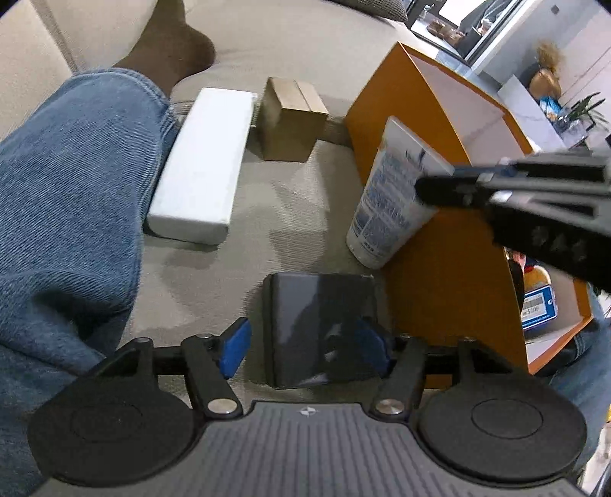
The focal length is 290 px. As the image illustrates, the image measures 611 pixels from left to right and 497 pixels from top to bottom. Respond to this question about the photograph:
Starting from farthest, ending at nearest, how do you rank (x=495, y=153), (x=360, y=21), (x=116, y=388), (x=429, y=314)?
(x=360, y=21) > (x=495, y=153) > (x=429, y=314) > (x=116, y=388)

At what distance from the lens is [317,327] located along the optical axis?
0.18 metres

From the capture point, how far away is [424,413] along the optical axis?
0.05m

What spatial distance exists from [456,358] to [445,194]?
0.260 feet

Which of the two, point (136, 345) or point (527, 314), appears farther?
point (527, 314)

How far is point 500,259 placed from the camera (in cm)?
13.3

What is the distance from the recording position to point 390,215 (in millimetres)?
180

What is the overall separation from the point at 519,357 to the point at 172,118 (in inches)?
11.89

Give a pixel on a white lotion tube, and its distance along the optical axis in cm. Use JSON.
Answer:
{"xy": [393, 195], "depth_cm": 17.0}

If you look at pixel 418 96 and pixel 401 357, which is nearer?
pixel 401 357

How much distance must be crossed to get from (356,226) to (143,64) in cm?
27.0

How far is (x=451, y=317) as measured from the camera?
165mm

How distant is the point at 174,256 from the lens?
190 mm

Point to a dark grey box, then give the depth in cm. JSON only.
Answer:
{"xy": [321, 329], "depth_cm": 17.7}

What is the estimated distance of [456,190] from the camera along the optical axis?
0.389ft

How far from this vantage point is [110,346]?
12.4cm

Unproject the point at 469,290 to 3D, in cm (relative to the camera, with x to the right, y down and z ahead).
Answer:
(9.9, 2.3, 15.4)

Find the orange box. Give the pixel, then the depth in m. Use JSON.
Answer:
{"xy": [439, 260], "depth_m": 0.177}

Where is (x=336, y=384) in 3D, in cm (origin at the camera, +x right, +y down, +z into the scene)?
(2.0, 9.7, 19.4)

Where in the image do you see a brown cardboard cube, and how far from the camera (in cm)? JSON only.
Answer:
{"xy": [290, 119], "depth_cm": 21.2}

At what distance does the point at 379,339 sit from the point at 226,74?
0.33 meters

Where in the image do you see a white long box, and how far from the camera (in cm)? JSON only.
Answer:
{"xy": [202, 168], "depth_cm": 19.3}
